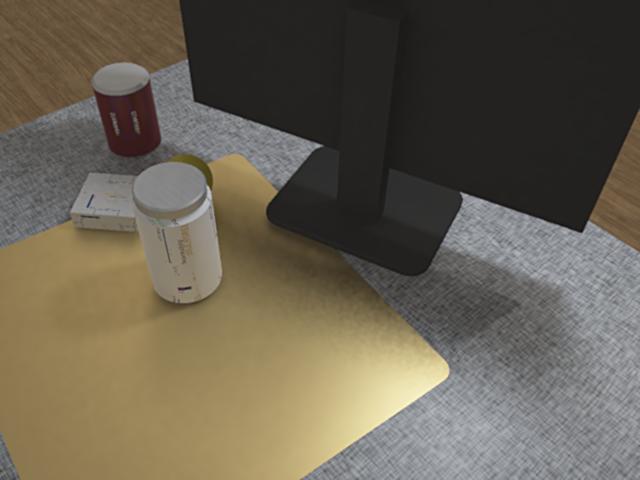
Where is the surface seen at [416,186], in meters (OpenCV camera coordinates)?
(0.128, -0.071, 0.850)

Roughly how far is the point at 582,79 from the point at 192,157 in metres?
0.453

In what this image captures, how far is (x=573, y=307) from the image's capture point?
2.395 feet

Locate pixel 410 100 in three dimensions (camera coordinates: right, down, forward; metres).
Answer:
(0.097, -0.149, 0.688)

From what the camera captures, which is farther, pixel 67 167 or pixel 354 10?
pixel 67 167

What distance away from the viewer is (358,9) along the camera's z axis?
2.031ft

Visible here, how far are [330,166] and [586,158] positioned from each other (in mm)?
346

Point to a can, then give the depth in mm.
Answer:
[127, 109], 833 mm

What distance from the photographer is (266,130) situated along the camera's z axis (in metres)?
0.944

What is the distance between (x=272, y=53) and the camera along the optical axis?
734 millimetres

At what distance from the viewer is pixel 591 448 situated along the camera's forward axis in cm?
61.3

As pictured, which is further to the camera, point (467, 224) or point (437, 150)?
point (467, 224)

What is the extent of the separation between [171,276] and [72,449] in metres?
0.192

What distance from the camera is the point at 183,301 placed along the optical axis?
71.3cm

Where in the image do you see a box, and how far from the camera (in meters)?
[105, 203], 0.792 meters

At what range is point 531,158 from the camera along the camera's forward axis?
0.665m

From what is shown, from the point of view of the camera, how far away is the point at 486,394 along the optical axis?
651 millimetres

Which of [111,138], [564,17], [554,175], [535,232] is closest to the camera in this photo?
[564,17]

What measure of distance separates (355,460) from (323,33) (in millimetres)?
435
